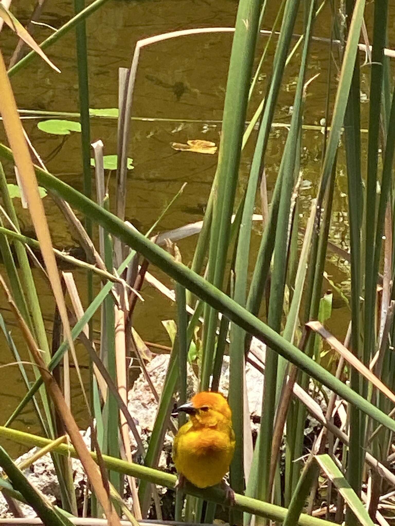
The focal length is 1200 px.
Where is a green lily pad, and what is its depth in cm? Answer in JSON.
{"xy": [59, 127], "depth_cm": 187.1}
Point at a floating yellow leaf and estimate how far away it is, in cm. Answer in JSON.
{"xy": [196, 146], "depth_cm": 191.8}
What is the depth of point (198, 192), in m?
1.732
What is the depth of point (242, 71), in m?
0.682
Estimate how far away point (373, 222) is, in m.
0.710
